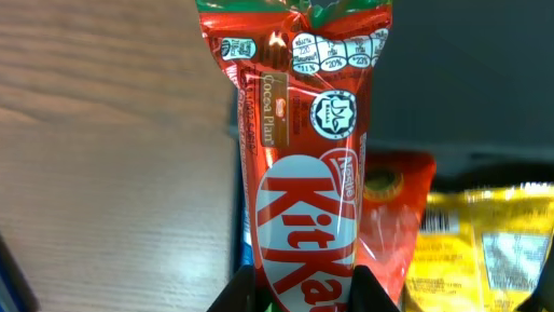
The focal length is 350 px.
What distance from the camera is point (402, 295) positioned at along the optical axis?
212 mm

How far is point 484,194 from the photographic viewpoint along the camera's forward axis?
20.7 centimetres

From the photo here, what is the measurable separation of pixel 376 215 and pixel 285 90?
0.144 meters

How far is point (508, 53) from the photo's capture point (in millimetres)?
177

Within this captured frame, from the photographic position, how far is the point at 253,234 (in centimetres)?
7.7

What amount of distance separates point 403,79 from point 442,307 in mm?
134

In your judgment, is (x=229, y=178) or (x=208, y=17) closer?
(x=208, y=17)

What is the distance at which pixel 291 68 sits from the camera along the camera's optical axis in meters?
0.068

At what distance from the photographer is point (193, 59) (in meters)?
0.254

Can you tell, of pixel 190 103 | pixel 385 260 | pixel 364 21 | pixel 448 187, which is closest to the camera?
pixel 364 21

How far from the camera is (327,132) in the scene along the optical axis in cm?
6.9

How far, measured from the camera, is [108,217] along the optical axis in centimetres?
26.8

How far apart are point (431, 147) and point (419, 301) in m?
0.102

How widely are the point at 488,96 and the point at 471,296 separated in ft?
0.366

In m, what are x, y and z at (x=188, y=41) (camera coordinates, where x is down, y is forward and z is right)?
(-0.081, 0.254, -0.063)

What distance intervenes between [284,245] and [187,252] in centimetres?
20.7

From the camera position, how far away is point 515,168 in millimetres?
203

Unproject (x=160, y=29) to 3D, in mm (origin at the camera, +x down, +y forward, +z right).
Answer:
(-90, 255, -83)

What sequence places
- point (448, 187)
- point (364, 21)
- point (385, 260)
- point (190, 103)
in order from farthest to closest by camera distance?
1. point (190, 103)
2. point (448, 187)
3. point (385, 260)
4. point (364, 21)

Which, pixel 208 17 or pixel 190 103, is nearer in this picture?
pixel 208 17

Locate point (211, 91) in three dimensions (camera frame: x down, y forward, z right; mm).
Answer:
(-46, 254, -46)

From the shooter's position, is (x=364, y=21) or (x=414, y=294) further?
(x=414, y=294)
